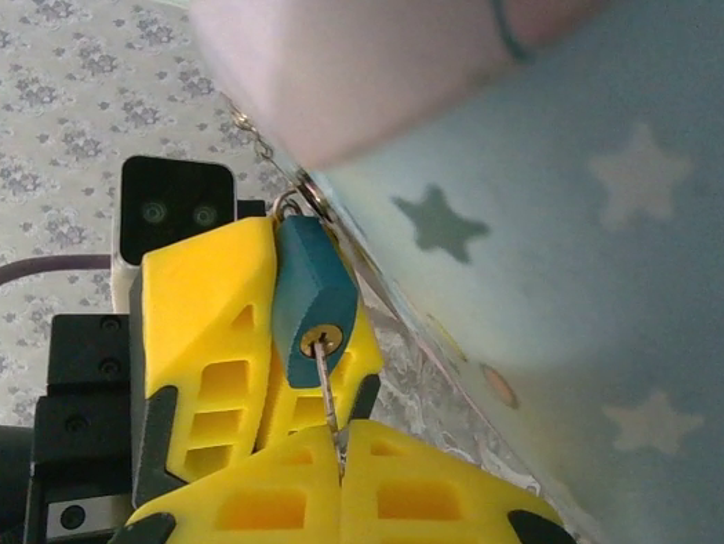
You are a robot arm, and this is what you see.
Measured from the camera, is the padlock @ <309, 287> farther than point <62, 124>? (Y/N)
N.
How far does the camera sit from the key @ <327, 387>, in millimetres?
About 101 mm.
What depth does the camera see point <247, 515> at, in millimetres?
About 73 mm.
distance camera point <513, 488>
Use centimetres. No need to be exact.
About 7 cm.
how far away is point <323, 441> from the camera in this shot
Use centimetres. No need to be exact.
About 8 cm.
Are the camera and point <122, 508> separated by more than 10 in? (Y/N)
N.
